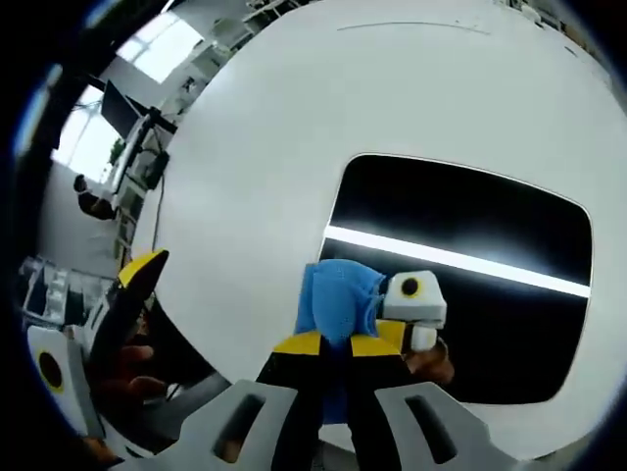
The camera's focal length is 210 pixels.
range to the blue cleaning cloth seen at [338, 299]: 10.3 cm
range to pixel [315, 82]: 20.9 cm
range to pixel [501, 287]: 9.3 cm
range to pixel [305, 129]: 19.0 cm
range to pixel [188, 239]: 23.1 cm
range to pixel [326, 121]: 18.2 cm
